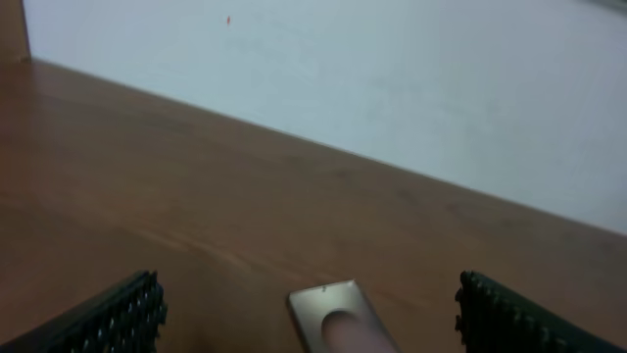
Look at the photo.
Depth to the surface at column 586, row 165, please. around 61.9 cm
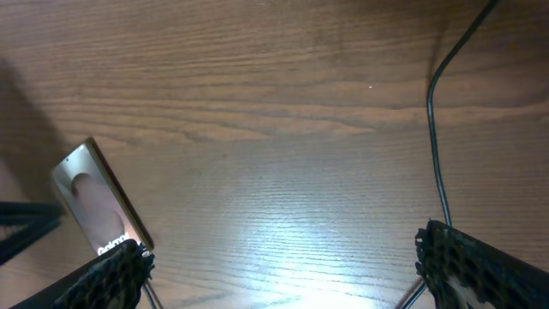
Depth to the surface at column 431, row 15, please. around 25.6 cm
